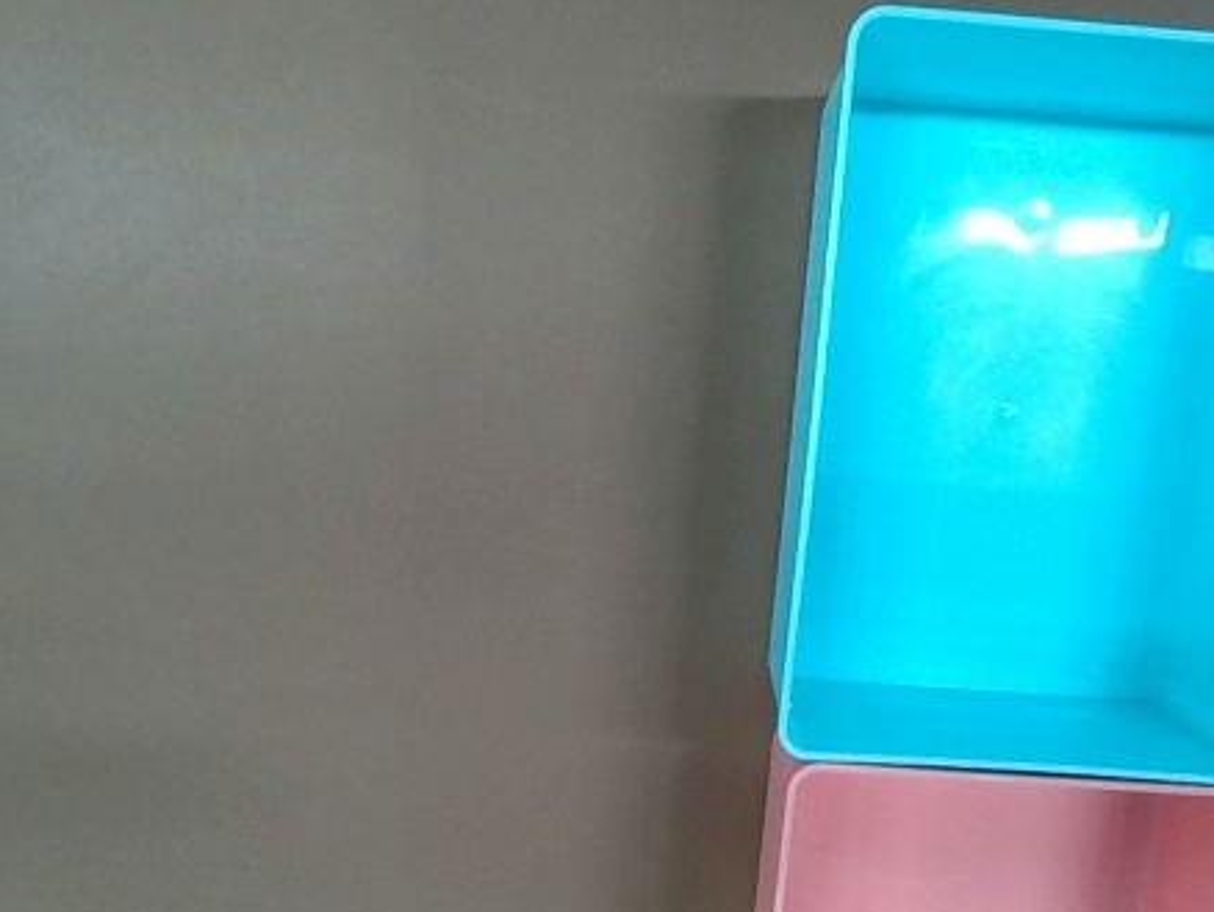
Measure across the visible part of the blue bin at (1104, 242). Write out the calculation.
Actual size ~ 31.9 cm
Edge pixels: (1058, 772), (1132, 30)
Size in pixels = sqrt((1132 - 1058)**2 + (772 - 30)**2) = 746 px
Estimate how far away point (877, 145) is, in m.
0.534
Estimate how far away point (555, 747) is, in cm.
58.9
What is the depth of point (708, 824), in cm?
59.9
